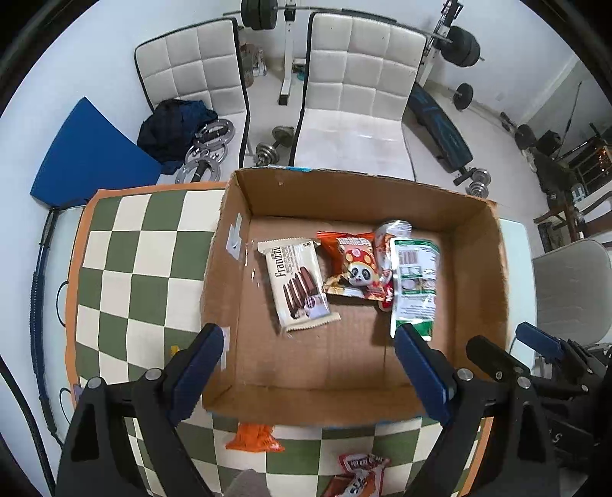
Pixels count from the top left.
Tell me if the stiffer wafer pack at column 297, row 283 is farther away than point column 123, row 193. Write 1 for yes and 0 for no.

0

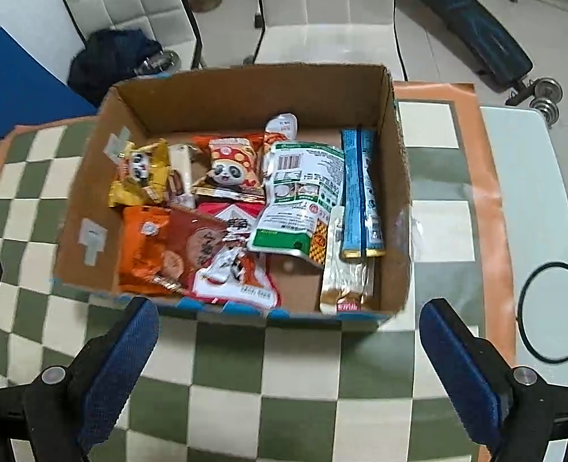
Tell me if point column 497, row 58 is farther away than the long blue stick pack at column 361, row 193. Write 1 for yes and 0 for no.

1

